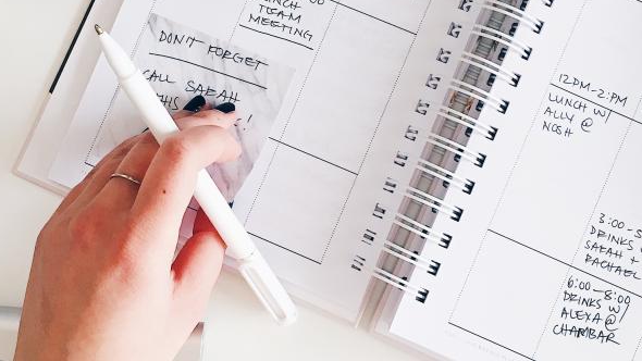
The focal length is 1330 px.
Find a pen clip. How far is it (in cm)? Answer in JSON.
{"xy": [268, 288], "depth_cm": 54.9}
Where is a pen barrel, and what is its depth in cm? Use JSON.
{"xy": [204, 181], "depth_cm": 52.2}
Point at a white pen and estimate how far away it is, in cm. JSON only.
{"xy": [204, 188], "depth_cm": 52.2}
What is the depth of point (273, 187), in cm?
56.5
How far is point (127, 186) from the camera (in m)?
0.51
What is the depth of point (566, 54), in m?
0.55
